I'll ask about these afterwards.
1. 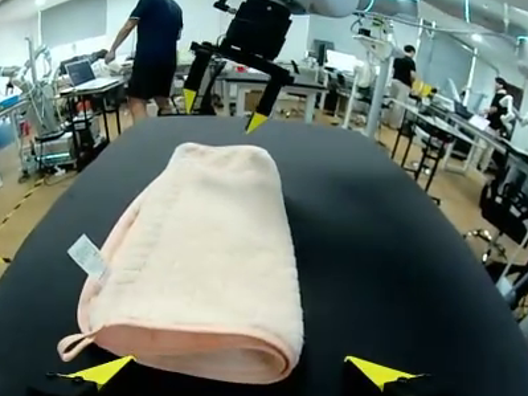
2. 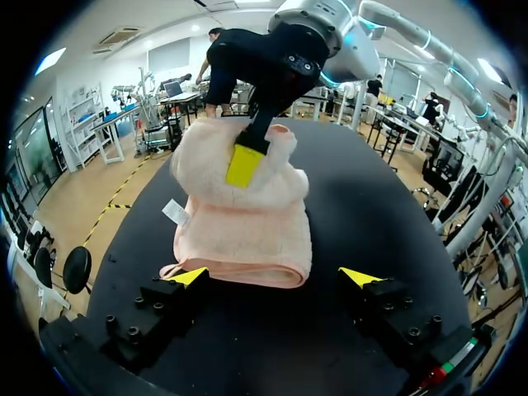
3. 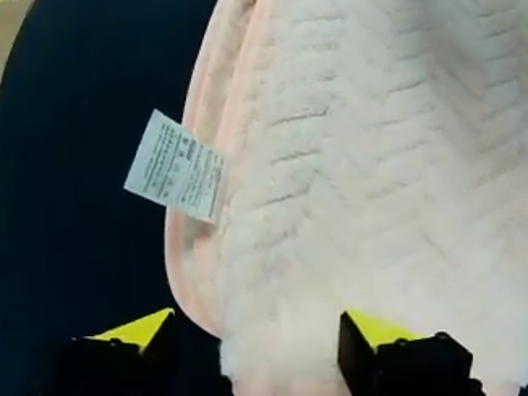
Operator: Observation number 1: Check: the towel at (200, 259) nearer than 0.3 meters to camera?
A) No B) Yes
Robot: B)
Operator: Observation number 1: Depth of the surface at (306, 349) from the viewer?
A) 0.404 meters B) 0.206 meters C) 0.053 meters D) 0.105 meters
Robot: B)
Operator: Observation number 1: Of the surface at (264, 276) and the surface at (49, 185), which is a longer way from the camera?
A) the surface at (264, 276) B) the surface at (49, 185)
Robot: B)
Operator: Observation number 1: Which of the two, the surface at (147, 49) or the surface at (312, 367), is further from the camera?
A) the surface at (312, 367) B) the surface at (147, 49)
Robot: B)
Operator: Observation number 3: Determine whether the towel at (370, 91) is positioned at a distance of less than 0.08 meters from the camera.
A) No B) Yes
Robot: A)
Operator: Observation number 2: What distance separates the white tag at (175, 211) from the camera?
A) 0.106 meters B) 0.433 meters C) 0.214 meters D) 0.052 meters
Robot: C)
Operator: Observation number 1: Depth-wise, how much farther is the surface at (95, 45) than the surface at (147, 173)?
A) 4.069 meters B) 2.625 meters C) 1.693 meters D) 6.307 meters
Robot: B)
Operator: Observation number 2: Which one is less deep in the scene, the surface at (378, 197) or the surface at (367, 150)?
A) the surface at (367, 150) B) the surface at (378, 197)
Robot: B)
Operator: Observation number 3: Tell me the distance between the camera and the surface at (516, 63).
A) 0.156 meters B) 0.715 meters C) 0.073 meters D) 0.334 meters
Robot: A)
